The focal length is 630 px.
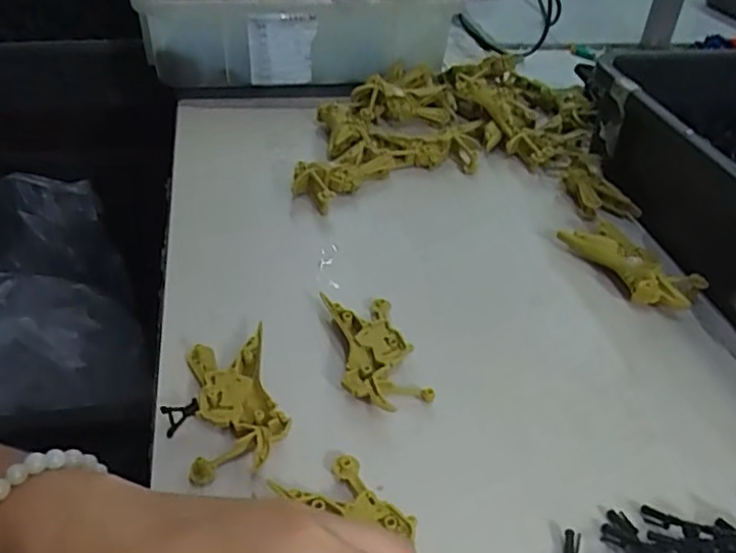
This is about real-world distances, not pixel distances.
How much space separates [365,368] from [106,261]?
1.962ft

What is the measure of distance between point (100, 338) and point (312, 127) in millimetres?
322

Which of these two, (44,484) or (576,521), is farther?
(576,521)

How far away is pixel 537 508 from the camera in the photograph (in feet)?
1.098

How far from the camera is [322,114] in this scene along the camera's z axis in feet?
2.083

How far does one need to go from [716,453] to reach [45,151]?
1008 mm

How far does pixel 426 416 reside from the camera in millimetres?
374

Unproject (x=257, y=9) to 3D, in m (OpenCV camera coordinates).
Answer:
(-0.120, -0.290, 0.683)

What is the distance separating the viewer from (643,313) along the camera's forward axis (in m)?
0.455

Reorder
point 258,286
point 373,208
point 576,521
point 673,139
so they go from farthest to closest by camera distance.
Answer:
1. point 258,286
2. point 373,208
3. point 673,139
4. point 576,521

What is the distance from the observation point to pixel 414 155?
0.589 meters

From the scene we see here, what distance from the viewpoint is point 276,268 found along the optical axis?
610mm

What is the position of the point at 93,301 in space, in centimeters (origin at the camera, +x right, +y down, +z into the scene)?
(-32.7, 3.0, 74.8)

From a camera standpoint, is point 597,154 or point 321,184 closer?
point 321,184

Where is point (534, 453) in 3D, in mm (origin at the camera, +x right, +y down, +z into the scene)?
(96, 102, 363)

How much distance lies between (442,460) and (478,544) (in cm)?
4.9

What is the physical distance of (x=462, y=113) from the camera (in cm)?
68.4

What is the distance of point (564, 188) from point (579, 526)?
1.157ft

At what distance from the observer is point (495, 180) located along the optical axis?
59.8 cm

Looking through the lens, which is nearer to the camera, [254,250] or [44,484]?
[44,484]

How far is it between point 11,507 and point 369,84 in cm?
51.0

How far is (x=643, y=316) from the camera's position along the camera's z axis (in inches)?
17.86

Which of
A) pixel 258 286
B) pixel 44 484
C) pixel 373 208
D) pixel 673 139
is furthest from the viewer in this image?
pixel 258 286
